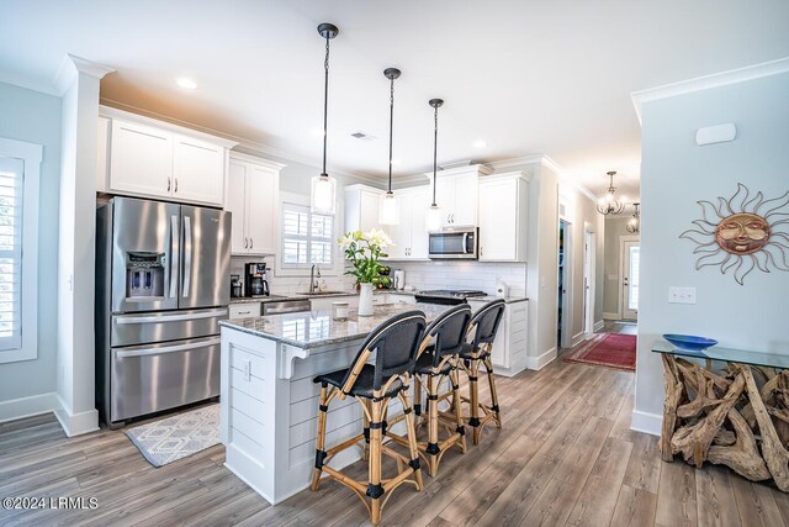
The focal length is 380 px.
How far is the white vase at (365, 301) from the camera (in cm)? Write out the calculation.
Edges: (367, 282), (365, 316)
Real size ≈ 25.1 cm
Size in the image = √((367 − 365)² + (316 − 282)²) = 34 px
Distance from the camera = focal length × real size ÷ size in the image = 380 × 25.1 ÷ 34 = 280.5 cm
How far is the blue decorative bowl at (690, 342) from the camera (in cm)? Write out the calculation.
Edges: (662, 337), (718, 342)
Real size ≈ 40.2 cm
Size in the image = √((718 − 662)² + (342 − 337)²) = 56 px
Distance from the camera = focal length × real size ÷ size in the image = 380 × 40.2 ÷ 56 = 272.8 cm
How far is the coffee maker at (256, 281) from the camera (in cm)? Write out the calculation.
Edges: (256, 262), (256, 296)
Real size ≈ 40.1 cm
Size in the image = 296 − 262 = 34 px
Distance from the camera = focal length × real size ÷ size in the image = 380 × 40.1 ÷ 34 = 448.2 cm
